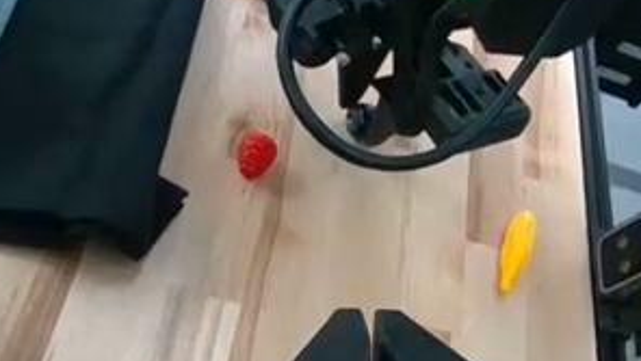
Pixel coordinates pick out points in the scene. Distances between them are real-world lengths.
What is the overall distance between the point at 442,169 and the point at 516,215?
5.8 cm

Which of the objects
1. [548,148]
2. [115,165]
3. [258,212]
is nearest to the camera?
[115,165]

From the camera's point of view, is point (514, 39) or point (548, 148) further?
point (548, 148)

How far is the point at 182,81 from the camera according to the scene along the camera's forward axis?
17.44 inches

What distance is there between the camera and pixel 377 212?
0.443 metres

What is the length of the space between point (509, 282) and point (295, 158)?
0.511 feet

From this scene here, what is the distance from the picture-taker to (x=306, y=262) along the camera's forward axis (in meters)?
0.408

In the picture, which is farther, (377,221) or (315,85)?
(315,85)

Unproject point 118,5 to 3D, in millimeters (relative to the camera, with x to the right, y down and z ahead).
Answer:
(-130, -111, 456)

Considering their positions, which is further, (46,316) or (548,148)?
(548,148)

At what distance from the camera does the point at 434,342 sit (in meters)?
0.092

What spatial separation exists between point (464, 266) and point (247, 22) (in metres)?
0.226

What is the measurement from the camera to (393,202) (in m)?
0.452

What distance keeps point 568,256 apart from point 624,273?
0.141 feet

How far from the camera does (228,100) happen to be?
457 mm

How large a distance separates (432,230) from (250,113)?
138 mm

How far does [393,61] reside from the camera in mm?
354

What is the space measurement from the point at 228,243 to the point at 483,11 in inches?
7.47

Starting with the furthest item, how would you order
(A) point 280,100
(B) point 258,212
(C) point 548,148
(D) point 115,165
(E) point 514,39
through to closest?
(C) point 548,148
(A) point 280,100
(B) point 258,212
(D) point 115,165
(E) point 514,39

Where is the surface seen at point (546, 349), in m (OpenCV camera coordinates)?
(0.139, 0.104, 0.427)

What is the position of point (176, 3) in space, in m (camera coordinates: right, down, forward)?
(-0.095, -0.116, 0.470)

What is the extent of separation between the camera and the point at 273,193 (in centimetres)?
42.7

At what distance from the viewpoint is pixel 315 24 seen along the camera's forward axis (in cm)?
31.9
